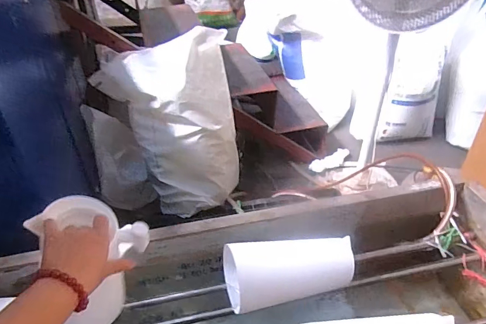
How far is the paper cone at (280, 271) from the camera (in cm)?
71.7
